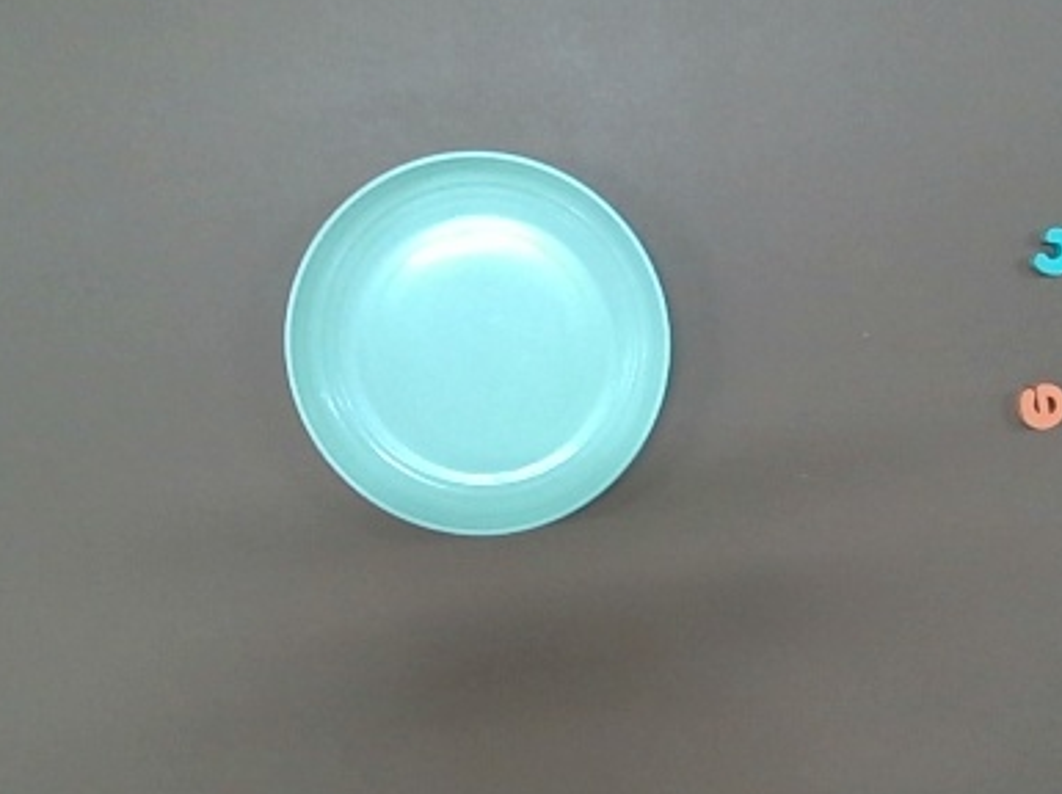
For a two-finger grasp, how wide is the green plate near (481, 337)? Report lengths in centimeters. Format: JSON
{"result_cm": 19.6}
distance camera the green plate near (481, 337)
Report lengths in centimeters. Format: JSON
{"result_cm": 56.8}
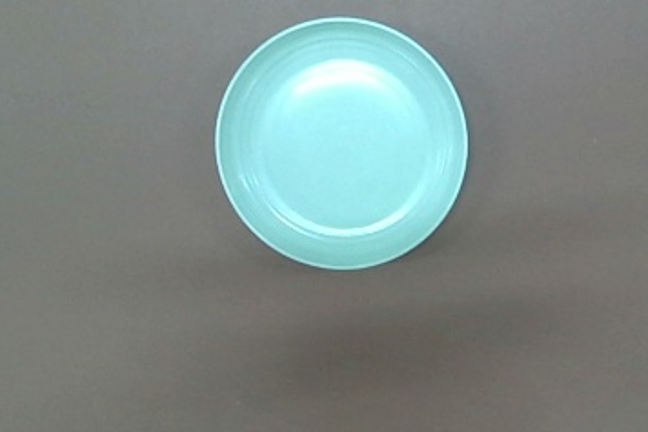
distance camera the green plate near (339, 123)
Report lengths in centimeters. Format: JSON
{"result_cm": 57.1}
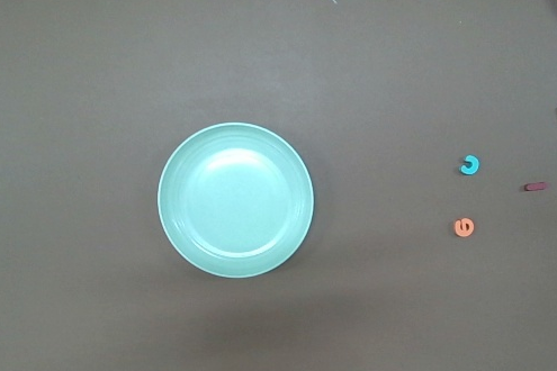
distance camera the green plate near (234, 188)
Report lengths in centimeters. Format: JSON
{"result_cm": 57.1}
